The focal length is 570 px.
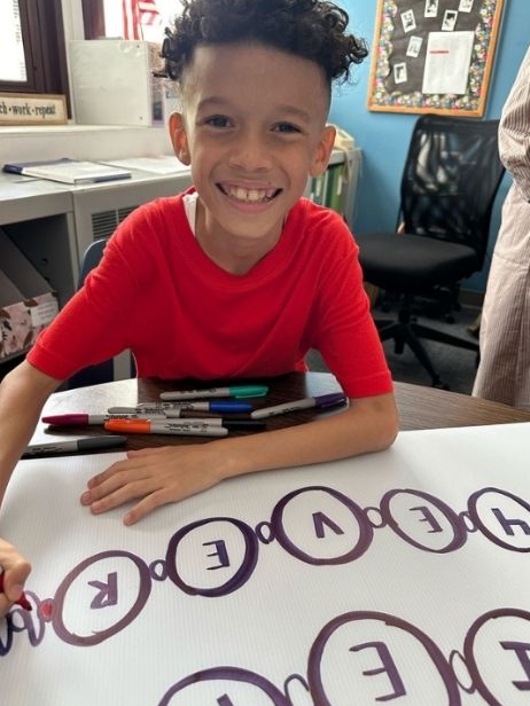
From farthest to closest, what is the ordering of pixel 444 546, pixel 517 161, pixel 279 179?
1. pixel 517 161
2. pixel 279 179
3. pixel 444 546

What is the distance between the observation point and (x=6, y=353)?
4.55 feet

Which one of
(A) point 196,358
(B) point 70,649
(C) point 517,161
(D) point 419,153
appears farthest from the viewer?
(D) point 419,153

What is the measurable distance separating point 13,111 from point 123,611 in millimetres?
1867

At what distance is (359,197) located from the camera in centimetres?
310

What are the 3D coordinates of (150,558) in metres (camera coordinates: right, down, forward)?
(-0.09, 0.17, 0.46)

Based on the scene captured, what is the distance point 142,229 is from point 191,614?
1.77 ft

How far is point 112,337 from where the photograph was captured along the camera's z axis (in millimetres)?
783

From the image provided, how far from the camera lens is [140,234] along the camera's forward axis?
79 cm

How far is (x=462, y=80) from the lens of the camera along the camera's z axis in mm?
2660

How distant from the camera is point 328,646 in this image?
389 millimetres

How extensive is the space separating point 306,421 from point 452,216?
6.27ft

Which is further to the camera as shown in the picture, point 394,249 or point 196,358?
point 394,249

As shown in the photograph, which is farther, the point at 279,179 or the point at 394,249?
the point at 394,249

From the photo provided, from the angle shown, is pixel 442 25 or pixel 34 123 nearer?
pixel 34 123

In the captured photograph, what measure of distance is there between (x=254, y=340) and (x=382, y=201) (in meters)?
2.42

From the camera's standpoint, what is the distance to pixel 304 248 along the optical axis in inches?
32.6

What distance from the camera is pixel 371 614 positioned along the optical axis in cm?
41

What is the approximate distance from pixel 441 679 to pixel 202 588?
7.0 inches

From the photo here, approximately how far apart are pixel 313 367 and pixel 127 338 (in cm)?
158

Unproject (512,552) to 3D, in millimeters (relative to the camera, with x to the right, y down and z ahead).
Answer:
(212, 171, 486)

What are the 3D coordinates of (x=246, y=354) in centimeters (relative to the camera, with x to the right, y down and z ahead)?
(-3, 0, 87)

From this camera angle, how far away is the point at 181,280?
2.67 ft
